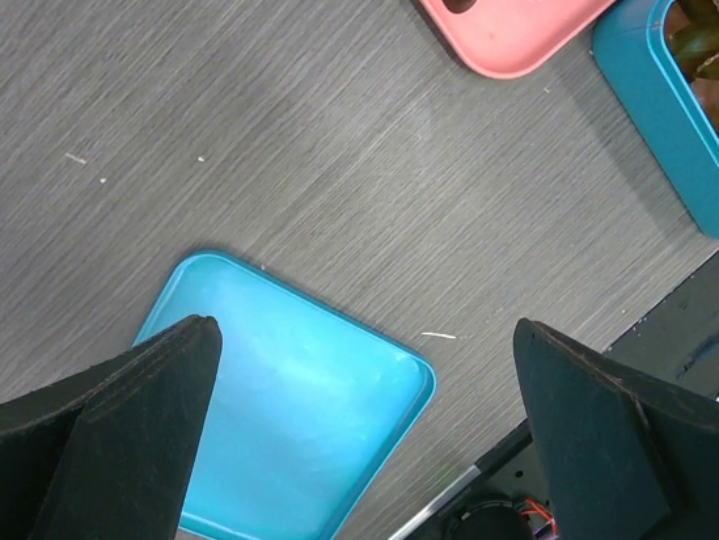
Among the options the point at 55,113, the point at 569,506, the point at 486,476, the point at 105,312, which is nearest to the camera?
the point at 569,506

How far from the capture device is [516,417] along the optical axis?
0.374 metres

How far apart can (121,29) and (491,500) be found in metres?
0.390

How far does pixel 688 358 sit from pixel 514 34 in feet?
0.885

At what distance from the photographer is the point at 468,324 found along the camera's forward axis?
346 mm

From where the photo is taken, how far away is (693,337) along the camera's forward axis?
370 mm

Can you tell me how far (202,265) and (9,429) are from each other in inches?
9.72

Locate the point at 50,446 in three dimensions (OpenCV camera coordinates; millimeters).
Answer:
(-43, 25, 73)

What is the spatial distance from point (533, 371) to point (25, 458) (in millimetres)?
108

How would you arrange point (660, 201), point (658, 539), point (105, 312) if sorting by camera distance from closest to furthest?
point (658, 539)
point (105, 312)
point (660, 201)

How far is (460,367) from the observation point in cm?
35.5

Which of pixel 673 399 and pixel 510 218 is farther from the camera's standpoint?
pixel 510 218

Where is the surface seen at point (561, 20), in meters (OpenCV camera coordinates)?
(0.117, -0.145, 0.290)

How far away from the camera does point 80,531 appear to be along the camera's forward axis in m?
0.081

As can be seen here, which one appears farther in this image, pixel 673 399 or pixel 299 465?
pixel 299 465

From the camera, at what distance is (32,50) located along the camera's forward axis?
268 mm

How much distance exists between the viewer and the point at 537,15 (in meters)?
0.288

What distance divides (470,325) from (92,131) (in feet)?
0.842

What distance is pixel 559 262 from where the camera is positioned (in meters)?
0.340

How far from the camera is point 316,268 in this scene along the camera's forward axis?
0.322m

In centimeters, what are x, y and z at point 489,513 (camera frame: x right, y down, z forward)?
(9.4, 17.6, 37.0)

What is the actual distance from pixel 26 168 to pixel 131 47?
0.289 ft

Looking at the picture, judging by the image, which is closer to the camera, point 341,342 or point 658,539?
point 658,539
